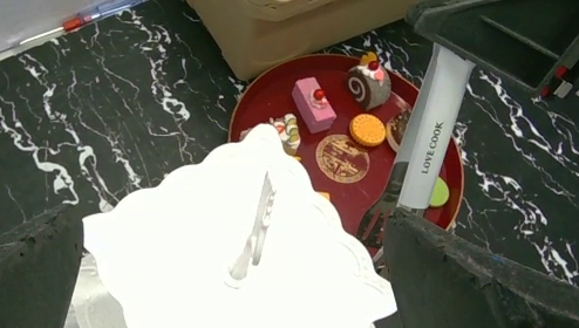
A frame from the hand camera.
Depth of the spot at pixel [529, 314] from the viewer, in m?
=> 0.079
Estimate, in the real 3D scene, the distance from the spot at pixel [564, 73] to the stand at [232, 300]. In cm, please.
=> 23.5
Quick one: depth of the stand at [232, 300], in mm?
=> 300
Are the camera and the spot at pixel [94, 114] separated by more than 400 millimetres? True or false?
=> True.
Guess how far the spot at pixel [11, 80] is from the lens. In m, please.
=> 0.612
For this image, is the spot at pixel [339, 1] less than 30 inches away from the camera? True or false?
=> True.
